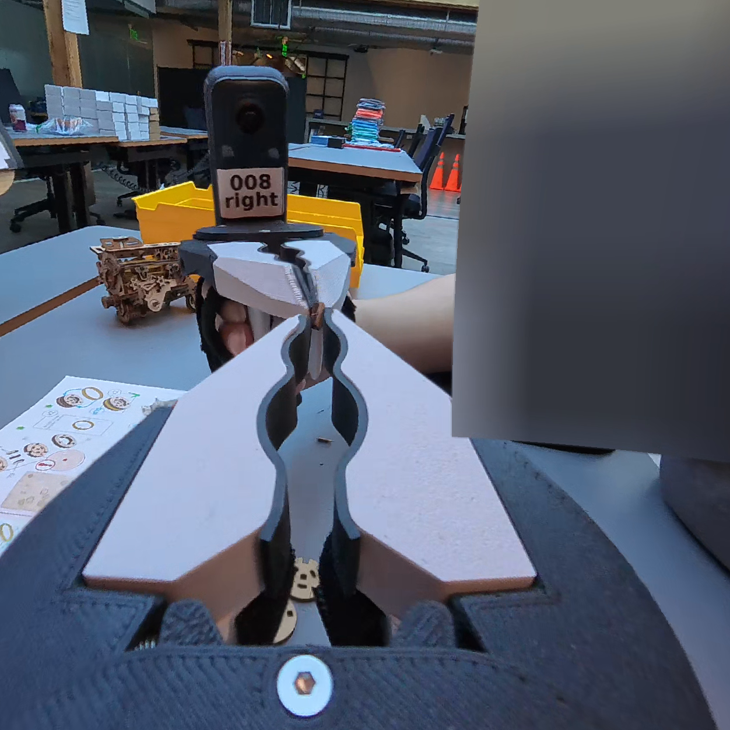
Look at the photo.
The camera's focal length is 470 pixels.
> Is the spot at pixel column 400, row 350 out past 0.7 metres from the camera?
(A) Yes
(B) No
(B)
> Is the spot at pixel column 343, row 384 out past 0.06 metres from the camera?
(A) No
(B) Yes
(B)
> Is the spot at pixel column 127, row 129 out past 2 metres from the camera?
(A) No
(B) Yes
(B)
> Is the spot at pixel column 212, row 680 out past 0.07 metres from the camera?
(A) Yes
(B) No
(B)
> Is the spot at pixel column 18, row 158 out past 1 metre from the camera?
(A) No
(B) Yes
(A)
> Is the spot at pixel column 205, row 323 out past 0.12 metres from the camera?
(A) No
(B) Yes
(B)
